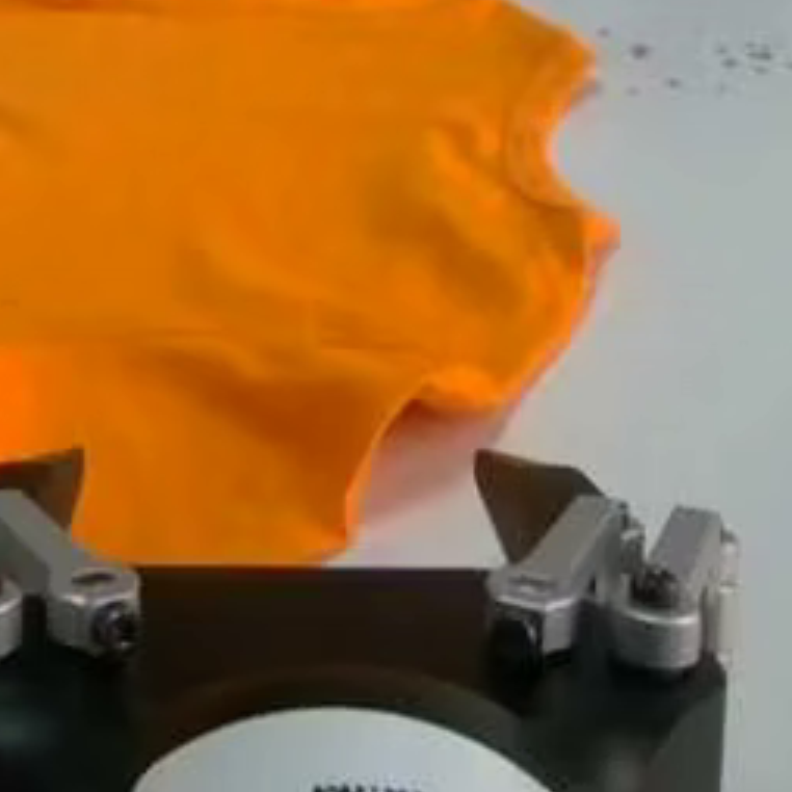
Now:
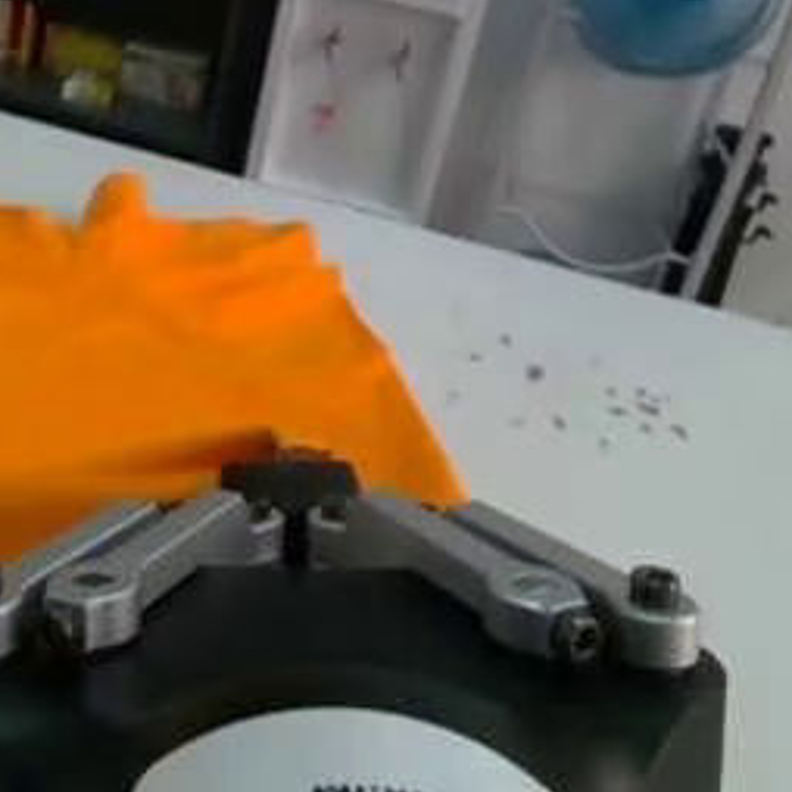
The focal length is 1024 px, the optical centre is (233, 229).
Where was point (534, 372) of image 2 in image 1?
[639, 50]
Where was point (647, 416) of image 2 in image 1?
[760, 61]
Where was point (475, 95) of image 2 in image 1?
out of view
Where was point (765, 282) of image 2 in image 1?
out of view
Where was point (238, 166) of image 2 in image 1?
hidden
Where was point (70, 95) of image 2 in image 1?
out of view
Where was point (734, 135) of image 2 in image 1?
out of view
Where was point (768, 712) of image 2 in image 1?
out of view
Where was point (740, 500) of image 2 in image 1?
out of view
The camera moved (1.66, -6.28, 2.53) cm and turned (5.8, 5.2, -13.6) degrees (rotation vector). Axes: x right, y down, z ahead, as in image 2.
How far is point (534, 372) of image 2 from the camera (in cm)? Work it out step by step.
Match in image 1: (639, 50)
Lens distortion: small
Without the rotation = (639, 50) rotated by (-5.8, -5.2, 13.6) degrees = (550, 244)
Shift in y = 244 − 372 = -128 px
Pixels from centre = 244 − 229 = 15 px
Depth = (focal length × move down − pixels from centre × move ahead) / shift = (1024 × (-6.28) − 15 × 2.53) / (-128) = (-6430.72 − 37.95) / (-128) = -6468.67 / (-128) = 50.5 cm
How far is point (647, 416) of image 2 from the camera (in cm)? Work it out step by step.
Match in image 1: (760, 61)
Lens distortion: small
Without the rotation = (760, 61) rotated by (-5.8, -5.2, 13.6) degrees = (657, 281)
Shift in y = 281 − 416 = -135 px
Pixels from centre = 281 − 229 = 52 px
Depth = (focal length × move down − pixels from centre × move ahead) / shift = (1024 × (-6.28) − 52 × 2.53) / (-135) = (-6430.72 − 131.56) / (-135) = -6562.28 / (-135) = 48.6 cm
